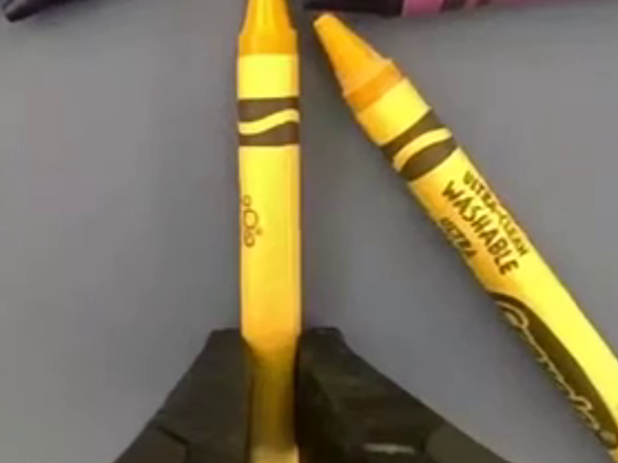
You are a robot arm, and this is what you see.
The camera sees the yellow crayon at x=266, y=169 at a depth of 9.5 cm.
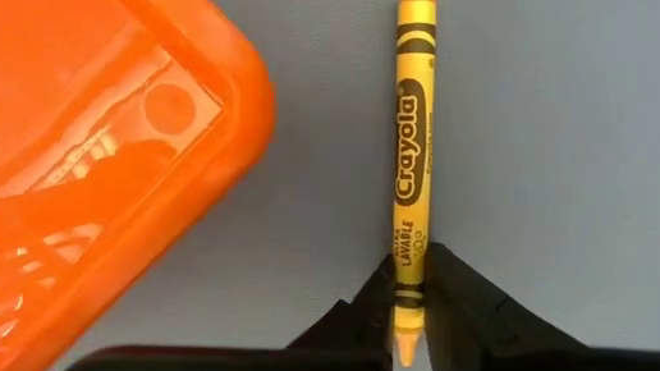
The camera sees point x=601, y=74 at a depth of 9.5 cm.
